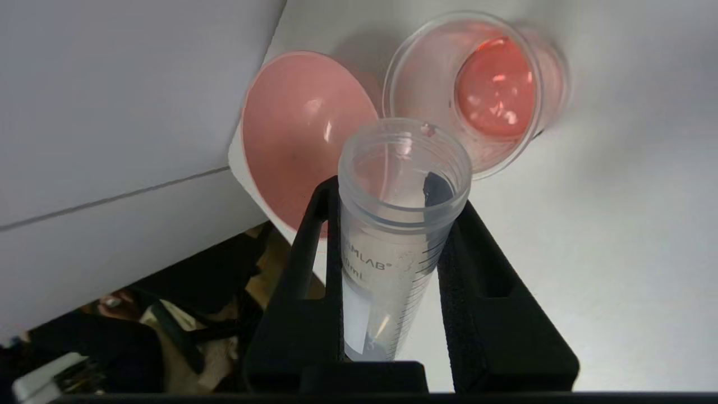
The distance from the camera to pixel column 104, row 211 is 39.1 centimeters.
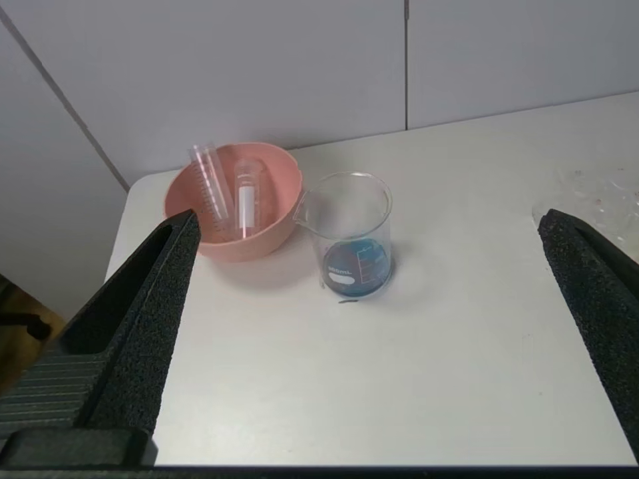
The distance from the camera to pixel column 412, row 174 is 53.2 centimeters.
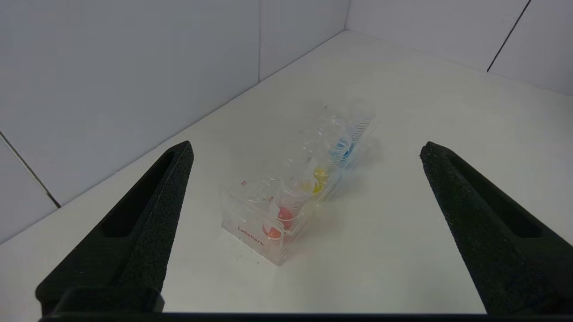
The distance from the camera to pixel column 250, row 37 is 51.7 centimeters.
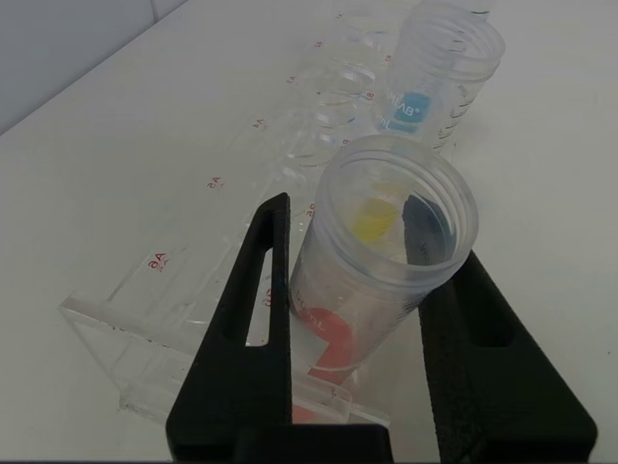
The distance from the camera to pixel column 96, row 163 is 27.2 centimeters.
